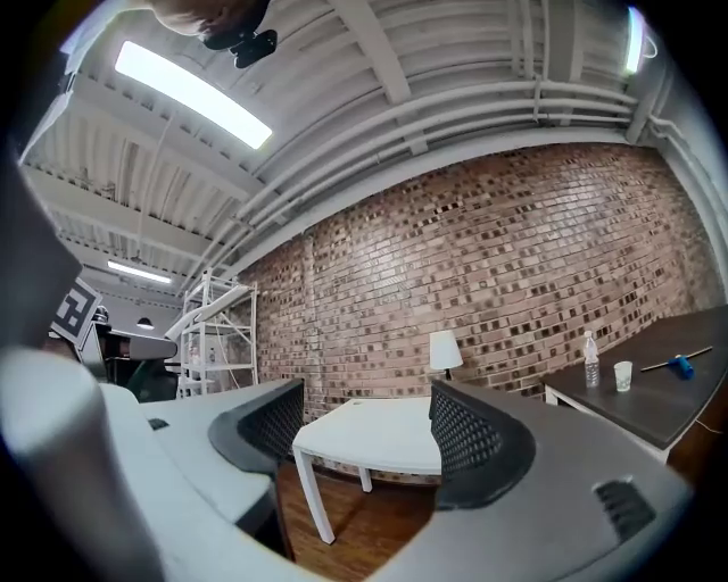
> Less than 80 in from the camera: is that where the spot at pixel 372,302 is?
yep
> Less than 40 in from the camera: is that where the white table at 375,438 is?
yep
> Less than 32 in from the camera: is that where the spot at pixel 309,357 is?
nope
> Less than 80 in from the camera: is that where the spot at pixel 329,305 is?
yep
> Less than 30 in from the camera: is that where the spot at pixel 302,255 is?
nope
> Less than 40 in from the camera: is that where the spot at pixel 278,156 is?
nope
